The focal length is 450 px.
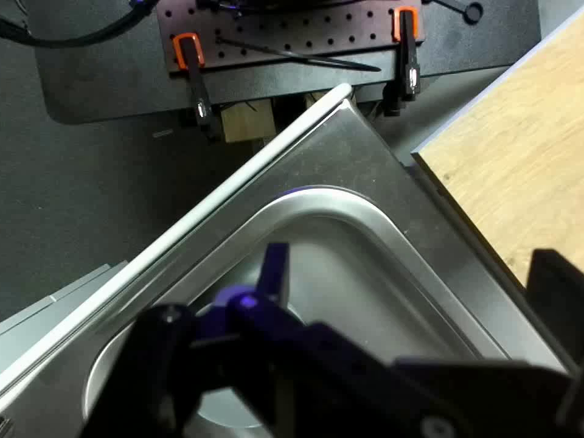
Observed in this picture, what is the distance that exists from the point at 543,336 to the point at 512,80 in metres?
0.30

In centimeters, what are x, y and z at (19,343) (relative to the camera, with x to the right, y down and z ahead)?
(-47.8, 22.0, 81.4)

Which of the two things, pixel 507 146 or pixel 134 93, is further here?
pixel 134 93

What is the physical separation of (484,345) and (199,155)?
3.868ft

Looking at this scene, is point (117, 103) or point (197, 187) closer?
point (117, 103)

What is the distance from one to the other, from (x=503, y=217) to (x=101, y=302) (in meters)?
0.43

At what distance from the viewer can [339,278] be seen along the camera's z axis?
0.64 m

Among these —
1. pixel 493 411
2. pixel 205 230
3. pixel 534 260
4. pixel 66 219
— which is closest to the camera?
pixel 493 411

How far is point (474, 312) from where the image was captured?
502mm

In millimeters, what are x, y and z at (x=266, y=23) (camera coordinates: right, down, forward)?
(-32, -249, 572)

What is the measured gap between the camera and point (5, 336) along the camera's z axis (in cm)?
81.7

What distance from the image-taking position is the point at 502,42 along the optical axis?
601 millimetres

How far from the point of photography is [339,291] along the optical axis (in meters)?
0.64

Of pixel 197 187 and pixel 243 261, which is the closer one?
pixel 243 261

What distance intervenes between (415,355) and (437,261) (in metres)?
0.22

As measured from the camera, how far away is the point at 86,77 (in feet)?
1.87

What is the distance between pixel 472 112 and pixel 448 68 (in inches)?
5.04

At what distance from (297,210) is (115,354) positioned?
24.4cm

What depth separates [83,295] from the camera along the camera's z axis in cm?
105.3

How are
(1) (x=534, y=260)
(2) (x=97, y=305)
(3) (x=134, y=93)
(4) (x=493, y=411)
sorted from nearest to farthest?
(4) (x=493, y=411) → (1) (x=534, y=260) → (2) (x=97, y=305) → (3) (x=134, y=93)

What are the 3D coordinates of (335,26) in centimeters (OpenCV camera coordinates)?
(5.7, -24.9, 57.5)

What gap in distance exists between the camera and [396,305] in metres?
0.64

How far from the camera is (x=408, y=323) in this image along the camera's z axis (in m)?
0.65
